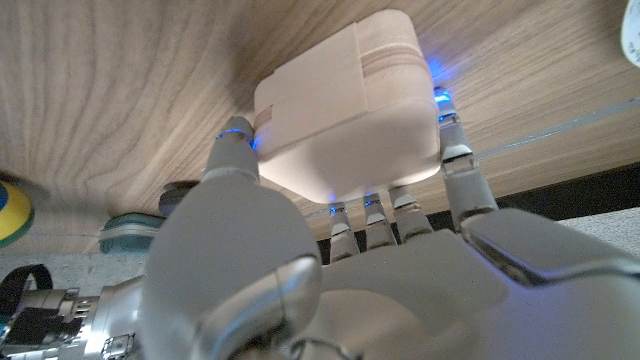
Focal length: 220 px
Say the depth of pixel (445, 209).
462 millimeters from the camera.
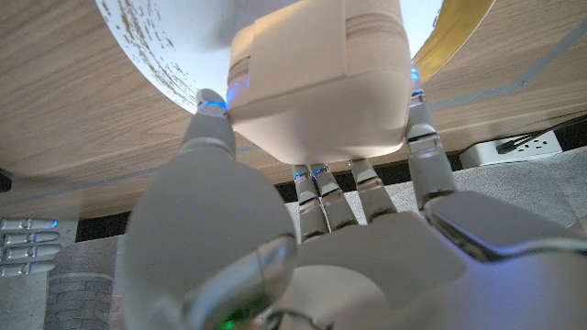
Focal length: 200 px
Say the depth of pixel (57, 35).
142 millimeters from the camera.
